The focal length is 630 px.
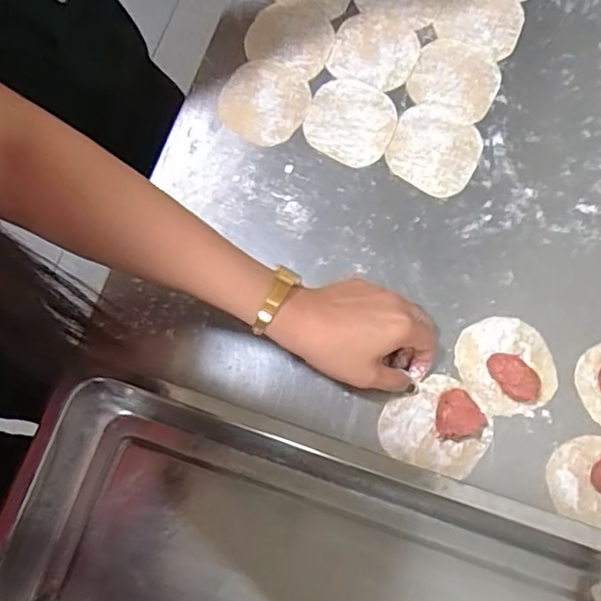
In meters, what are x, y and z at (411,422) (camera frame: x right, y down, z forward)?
(0.088, 0.097, 0.498)

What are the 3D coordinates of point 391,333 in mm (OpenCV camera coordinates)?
(65, 24, 451)

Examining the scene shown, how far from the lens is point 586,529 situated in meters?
0.43

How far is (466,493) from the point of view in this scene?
43.8 cm

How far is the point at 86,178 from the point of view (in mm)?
389

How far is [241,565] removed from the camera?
47.3 centimetres

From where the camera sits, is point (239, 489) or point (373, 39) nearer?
point (239, 489)

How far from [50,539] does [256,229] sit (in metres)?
0.29

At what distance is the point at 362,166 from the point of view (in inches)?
22.05

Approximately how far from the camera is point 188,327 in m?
0.52

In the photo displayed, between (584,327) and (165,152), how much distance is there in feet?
1.29

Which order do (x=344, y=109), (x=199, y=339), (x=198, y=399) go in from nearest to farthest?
1. (x=198, y=399)
2. (x=199, y=339)
3. (x=344, y=109)

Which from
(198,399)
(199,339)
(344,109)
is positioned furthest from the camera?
(344,109)

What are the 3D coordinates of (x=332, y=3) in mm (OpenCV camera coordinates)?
(31, -287, 608)

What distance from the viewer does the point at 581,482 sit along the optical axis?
483 millimetres

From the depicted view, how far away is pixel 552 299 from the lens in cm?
52.4

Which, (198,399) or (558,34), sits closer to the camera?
(198,399)

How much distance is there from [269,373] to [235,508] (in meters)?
0.11

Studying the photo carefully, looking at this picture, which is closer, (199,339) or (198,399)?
(198,399)

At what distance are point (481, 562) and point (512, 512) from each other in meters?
0.06

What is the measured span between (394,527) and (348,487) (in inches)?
1.80

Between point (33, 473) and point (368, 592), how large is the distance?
0.853ft

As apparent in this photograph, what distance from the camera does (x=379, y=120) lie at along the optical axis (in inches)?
22.59
